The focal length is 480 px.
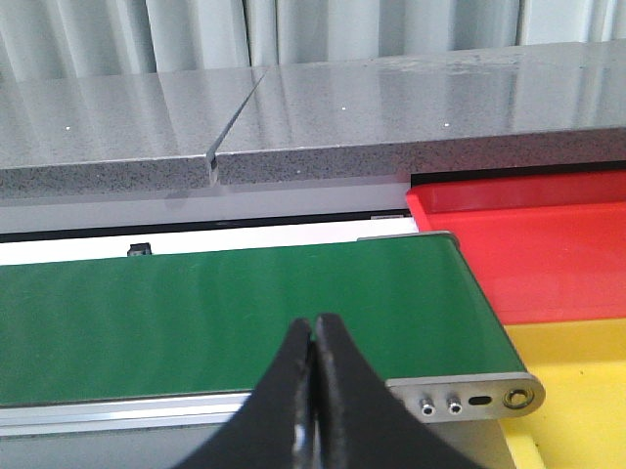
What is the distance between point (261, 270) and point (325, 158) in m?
0.205

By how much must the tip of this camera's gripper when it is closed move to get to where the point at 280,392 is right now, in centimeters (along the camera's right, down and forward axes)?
(-0.8, -0.4, -3.7)

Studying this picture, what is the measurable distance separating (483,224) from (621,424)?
26.6cm

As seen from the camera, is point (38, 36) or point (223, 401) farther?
point (38, 36)

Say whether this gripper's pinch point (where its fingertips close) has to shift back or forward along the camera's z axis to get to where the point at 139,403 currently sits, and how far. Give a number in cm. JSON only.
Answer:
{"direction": "forward", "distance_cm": 13.8}

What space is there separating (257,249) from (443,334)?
0.536 feet

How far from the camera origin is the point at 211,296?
13.04 inches

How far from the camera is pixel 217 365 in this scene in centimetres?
27.1

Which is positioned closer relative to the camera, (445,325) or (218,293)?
(445,325)

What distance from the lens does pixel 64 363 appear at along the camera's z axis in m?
0.283

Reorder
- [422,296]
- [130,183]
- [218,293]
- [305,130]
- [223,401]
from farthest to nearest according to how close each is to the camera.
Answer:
[305,130], [130,183], [218,293], [422,296], [223,401]

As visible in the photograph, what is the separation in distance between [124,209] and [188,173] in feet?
0.330

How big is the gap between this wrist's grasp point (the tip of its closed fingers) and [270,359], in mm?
164

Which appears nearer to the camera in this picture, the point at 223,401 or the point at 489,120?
the point at 223,401

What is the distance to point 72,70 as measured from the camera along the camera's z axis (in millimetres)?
1144

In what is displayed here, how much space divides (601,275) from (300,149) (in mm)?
309

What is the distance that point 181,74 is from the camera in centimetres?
104.3

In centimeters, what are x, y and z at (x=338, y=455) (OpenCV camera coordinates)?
(0.4, 3.1, 6.4)

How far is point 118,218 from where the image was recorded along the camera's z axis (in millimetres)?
576

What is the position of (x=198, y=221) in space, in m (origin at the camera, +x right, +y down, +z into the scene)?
(-0.135, -0.002, 0.579)

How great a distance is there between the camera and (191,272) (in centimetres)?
36.1

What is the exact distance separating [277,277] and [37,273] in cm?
19.0

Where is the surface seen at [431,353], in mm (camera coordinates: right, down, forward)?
(67, 72, 266)

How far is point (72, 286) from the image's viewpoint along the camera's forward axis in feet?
1.167

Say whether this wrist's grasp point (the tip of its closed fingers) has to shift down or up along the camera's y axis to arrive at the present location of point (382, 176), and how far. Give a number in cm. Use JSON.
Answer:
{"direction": "up", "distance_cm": 8.4}

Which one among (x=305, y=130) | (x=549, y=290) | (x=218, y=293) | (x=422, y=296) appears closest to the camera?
(x=422, y=296)

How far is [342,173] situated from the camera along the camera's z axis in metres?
0.532
